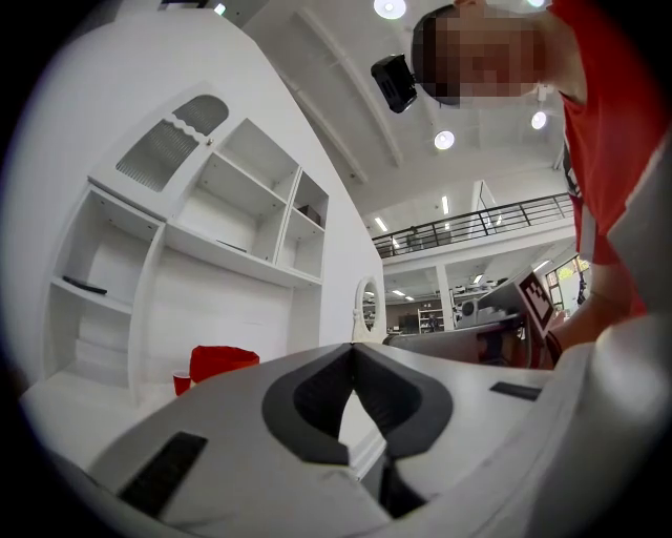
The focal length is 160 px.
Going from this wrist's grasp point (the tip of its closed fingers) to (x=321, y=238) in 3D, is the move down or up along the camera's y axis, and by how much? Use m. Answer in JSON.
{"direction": "up", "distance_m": 0.227}

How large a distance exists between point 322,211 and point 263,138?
1.753ft

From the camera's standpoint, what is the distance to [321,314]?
2.515ft

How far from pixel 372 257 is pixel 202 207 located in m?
1.96

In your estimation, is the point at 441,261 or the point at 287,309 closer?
the point at 287,309

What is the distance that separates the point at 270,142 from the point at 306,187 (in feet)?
1.12

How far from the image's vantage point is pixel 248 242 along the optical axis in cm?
73.3

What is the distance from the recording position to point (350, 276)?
1.56 metres

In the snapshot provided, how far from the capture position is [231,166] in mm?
474

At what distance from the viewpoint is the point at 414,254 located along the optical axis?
11.989 feet

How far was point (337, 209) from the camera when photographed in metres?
1.62

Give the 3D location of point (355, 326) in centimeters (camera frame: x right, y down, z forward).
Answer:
(13.2, 54.9, 144.7)

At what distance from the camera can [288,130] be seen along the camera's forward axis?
1123 mm

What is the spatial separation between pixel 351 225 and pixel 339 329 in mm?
1162

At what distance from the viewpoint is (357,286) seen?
65.12 inches

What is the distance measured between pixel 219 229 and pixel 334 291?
93.1 centimetres

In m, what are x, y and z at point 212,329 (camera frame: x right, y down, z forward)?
(-0.540, 0.256, 0.531)

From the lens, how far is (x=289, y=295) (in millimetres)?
904

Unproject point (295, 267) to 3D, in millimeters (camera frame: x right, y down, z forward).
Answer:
(-274, -7, 920)

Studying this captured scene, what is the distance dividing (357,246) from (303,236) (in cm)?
101.9

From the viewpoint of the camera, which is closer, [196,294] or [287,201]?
[196,294]

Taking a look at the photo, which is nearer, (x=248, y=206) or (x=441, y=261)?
(x=248, y=206)

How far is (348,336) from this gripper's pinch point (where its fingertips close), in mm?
1354

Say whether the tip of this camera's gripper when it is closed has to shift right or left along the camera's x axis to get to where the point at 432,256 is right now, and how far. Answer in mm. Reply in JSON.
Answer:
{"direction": "right", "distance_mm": 2134}

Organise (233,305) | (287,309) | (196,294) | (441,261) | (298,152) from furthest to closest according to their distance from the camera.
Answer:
1. (441,261)
2. (298,152)
3. (287,309)
4. (233,305)
5. (196,294)

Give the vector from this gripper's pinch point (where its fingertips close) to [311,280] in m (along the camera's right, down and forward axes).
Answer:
(-0.152, 0.002, 0.636)

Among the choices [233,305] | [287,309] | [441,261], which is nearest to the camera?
[233,305]
